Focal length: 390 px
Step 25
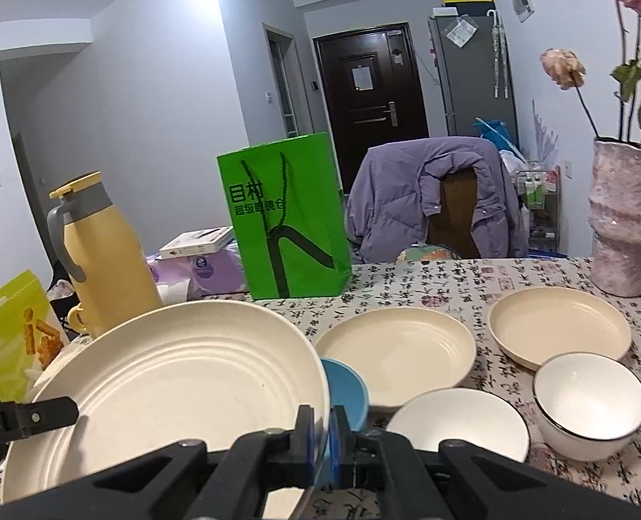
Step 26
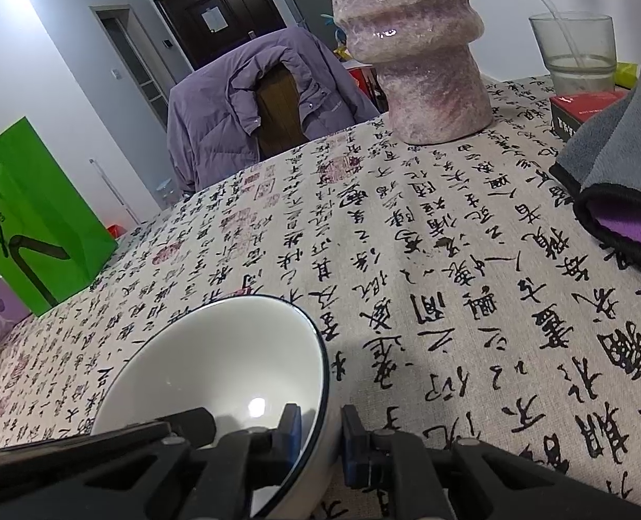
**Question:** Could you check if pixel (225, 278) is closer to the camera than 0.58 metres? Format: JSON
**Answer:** {"estimate": true}

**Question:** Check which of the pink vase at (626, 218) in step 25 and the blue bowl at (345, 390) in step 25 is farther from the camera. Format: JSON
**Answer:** {"estimate": "pink vase"}

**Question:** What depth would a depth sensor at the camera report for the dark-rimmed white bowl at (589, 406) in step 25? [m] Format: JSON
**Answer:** {"estimate_m": 0.287}

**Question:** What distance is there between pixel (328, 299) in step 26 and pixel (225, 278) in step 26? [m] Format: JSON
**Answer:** {"estimate_m": 0.114}

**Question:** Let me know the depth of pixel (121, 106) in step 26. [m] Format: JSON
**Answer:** {"estimate_m": 2.597}

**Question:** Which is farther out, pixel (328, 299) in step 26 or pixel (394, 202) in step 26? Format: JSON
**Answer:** {"estimate": "pixel (394, 202) in step 26"}

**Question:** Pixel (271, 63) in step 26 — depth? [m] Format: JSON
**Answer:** {"estimate_m": 0.933}

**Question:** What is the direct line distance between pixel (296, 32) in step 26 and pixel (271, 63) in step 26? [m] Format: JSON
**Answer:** {"estimate_m": 0.113}

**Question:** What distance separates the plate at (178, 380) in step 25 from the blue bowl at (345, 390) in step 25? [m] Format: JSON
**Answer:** {"estimate_m": 0.186}

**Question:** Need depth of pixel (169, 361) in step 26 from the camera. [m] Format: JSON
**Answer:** {"estimate_m": 0.163}

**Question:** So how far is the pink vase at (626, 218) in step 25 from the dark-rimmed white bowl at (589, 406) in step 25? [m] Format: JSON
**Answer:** {"estimate_m": 0.314}

